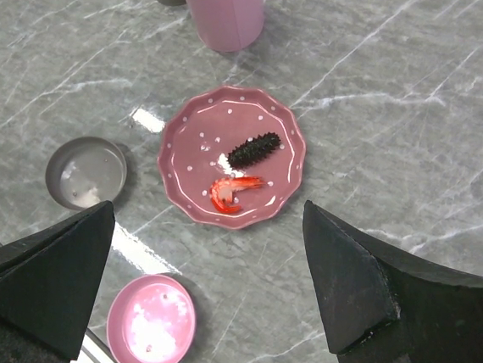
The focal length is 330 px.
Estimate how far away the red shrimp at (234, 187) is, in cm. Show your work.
Physical span ~ 5.7 cm
Edges: (215, 207), (246, 176)
Apparent span = sqrt((246 - 215)**2 + (207 - 176)**2) = 44 px
Depth = focal length * physical span / apparent span = 330 * 5.7 / 44 = 42.8 cm
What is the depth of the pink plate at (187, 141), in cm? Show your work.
Physical span ~ 19.3 cm
Edges: (160, 147), (302, 167)
Apparent span = sqrt((302 - 160)**2 + (167 - 147)**2) = 143 px
Depth = focal length * physical span / apparent span = 330 * 19.3 / 143 = 44.5 cm
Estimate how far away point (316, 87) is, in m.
0.466
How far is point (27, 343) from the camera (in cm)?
8.4
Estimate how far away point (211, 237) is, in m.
0.441
